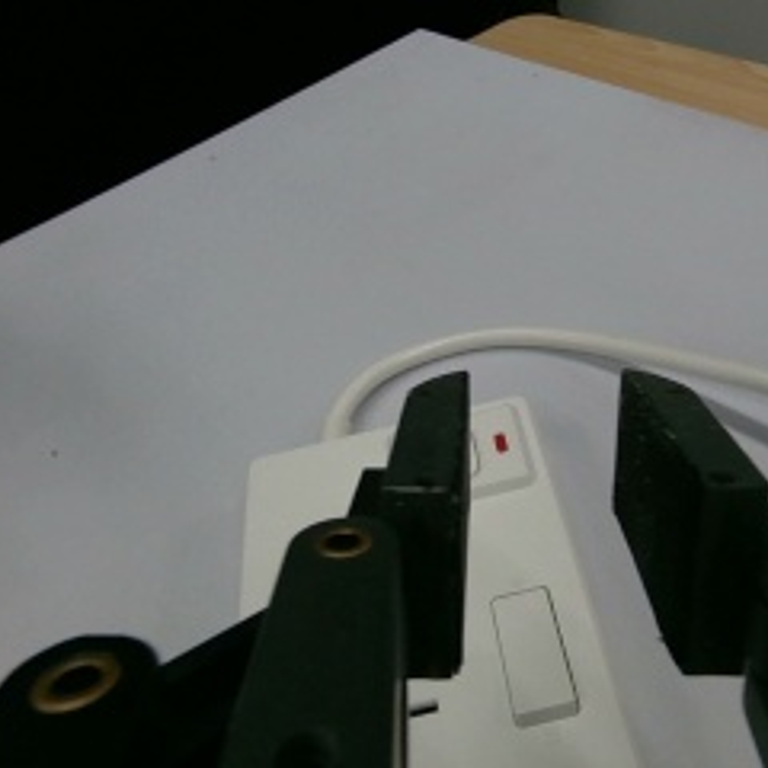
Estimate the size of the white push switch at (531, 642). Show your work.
Actual size ≈ 2.7 cm
Endpoints: (522, 595), (547, 720)
Apparent size = √((547 - 522)² + (720 - 595)²) = 127 px
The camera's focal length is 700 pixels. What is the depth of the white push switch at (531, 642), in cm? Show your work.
Distance = focal length × actual size / apparent size = 700 × 2.7 / 127 = 14.9 cm
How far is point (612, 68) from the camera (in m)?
0.436
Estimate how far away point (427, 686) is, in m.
0.152
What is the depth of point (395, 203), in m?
0.334
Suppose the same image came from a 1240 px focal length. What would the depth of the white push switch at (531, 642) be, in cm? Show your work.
Distance = focal length × actual size / apparent size = 1240 × 2.7 / 127 = 26.4 cm
